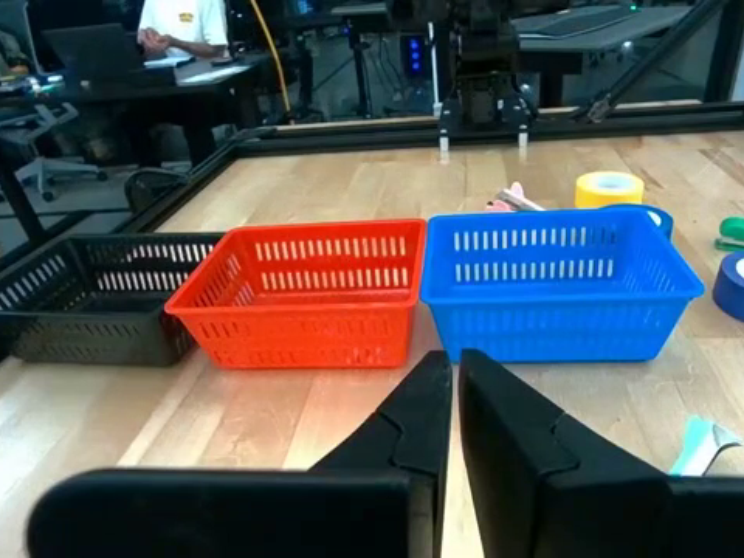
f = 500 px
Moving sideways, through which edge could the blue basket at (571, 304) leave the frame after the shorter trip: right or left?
right
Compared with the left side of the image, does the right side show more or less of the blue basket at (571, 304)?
more
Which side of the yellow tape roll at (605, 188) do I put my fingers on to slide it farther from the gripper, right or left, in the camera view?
left
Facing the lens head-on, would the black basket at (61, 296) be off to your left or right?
right
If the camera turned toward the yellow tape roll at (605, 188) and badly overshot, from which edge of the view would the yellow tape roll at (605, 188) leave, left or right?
left
